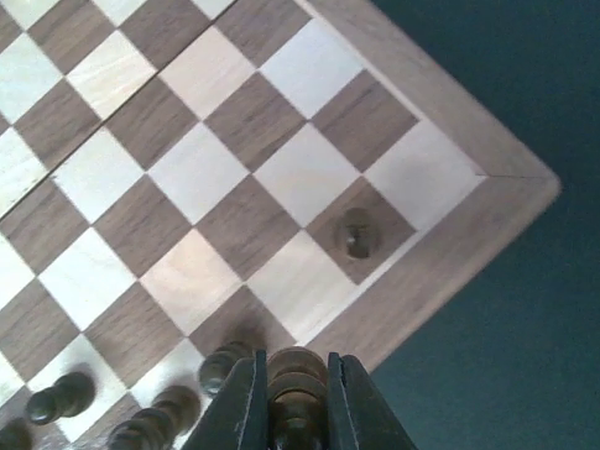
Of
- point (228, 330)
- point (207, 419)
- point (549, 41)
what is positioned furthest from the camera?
point (549, 41)

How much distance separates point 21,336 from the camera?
0.622 ft

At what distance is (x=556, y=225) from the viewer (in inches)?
8.01

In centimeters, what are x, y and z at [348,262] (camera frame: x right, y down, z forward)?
(1.8, 1.4, 18.4)

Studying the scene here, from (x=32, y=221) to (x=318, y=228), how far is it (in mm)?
117

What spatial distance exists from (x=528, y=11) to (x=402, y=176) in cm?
10.2

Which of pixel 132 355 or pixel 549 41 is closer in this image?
pixel 132 355

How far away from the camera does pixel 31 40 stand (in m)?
0.202

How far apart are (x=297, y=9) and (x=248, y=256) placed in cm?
10.2

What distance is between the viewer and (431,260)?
0.182m

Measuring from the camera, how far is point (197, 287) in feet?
0.612

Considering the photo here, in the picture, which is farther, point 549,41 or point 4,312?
point 549,41

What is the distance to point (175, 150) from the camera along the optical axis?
192 mm

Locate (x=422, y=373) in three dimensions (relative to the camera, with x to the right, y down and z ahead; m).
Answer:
(0.050, 0.061, 0.201)

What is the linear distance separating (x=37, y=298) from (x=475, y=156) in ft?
0.592

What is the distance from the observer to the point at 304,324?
0.183 meters

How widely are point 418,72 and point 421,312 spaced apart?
92 millimetres

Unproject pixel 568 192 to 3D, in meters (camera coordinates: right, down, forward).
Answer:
(0.112, -0.014, 0.205)

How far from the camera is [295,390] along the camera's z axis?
0.094m

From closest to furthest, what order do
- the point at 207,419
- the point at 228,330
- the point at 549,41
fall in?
the point at 207,419
the point at 228,330
the point at 549,41

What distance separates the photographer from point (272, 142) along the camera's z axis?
0.623 feet
